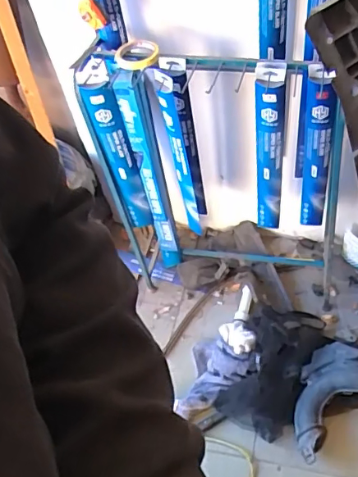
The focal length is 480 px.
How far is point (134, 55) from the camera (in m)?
1.064
